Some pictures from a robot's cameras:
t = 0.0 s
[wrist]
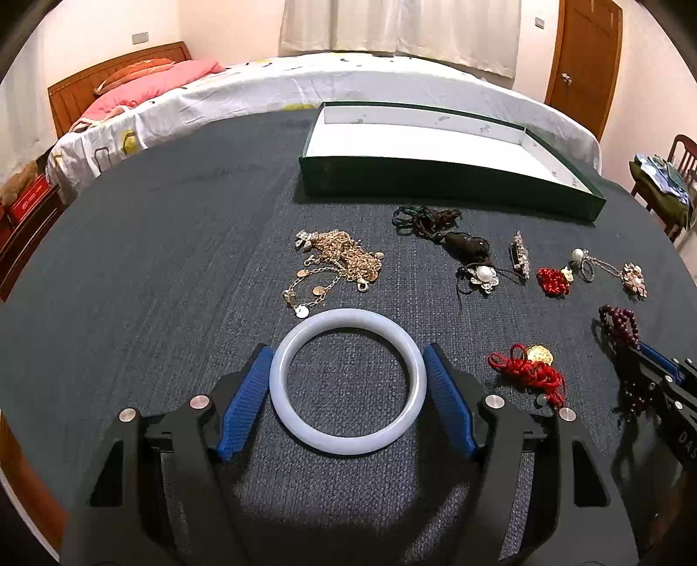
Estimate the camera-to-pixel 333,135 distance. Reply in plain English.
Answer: The camera is 30.1 cm from pixel 333,135.
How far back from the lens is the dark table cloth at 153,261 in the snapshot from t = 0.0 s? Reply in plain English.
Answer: Roughly 16.4 cm from the viewpoint.
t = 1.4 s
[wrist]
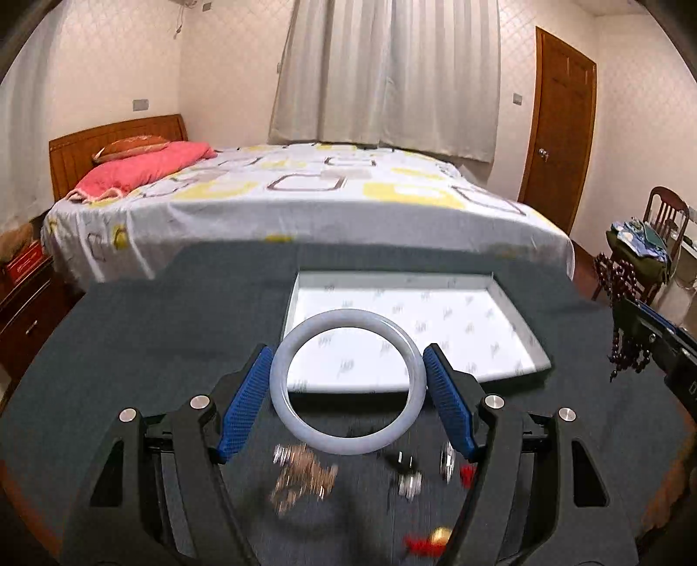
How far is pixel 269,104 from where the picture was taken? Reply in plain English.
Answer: Looks like 162.1 cm.
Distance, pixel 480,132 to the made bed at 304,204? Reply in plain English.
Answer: It's about 174.2 cm.
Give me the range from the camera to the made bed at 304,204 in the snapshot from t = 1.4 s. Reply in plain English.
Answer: 59.1 cm, roughly.
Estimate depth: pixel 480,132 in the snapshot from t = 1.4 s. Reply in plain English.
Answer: 159.4 cm.
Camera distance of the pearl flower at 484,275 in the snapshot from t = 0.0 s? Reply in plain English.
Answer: Somewhere near 14.8 cm.
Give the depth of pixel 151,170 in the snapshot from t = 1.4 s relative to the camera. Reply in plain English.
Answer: Roughly 90.9 cm from the viewpoint.
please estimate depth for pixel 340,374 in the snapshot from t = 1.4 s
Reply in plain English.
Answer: About 28.1 cm.
